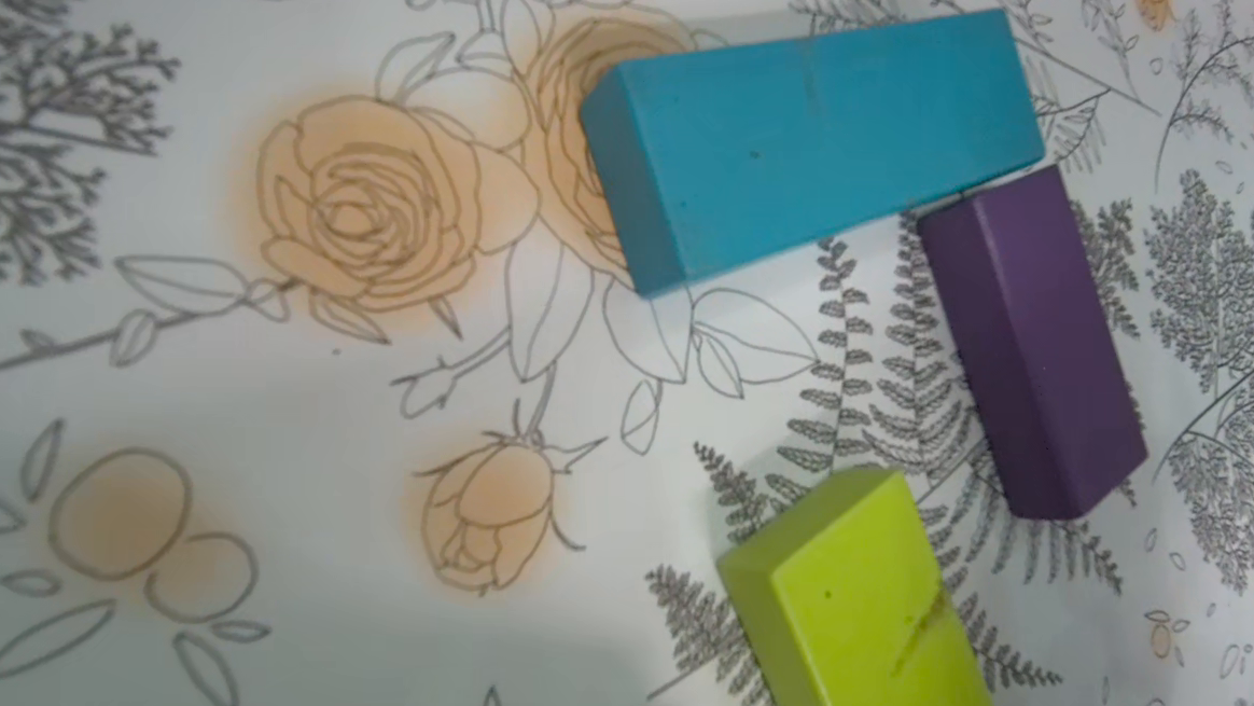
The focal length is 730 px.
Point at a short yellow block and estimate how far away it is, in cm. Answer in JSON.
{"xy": [834, 579], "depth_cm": 10.5}
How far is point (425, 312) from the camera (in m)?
0.094
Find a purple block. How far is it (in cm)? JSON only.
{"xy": [1006, 255], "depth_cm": 13.3}
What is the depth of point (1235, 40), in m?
0.224
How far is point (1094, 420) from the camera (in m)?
0.140
